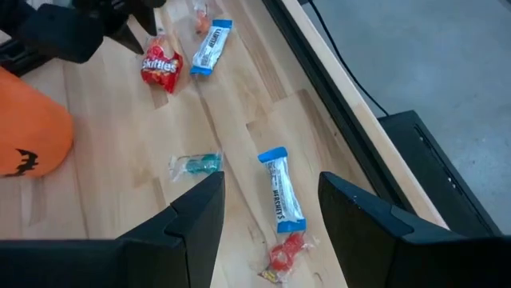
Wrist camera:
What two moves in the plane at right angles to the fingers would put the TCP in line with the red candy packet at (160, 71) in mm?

Move 140 mm to the left and 21 mm up.

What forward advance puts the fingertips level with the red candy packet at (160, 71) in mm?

That'd be 273 mm.

